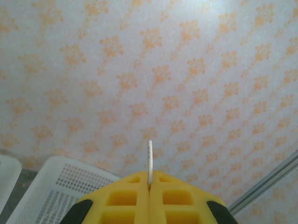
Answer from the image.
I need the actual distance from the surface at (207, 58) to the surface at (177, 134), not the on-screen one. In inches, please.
10.0 in

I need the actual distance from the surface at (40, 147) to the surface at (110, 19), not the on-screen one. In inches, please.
16.4 in

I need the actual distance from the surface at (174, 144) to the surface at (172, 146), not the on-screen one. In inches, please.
0.4 in

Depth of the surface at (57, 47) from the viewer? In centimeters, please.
40.8 cm

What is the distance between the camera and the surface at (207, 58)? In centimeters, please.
48.0 cm

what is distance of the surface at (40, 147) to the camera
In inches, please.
21.4 in

